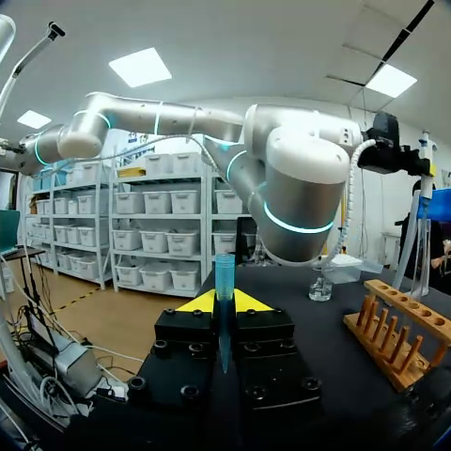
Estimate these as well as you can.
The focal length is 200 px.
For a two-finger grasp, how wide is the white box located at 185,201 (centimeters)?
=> About 28.7 centimeters.
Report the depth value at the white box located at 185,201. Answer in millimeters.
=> Close to 1964 millimeters.
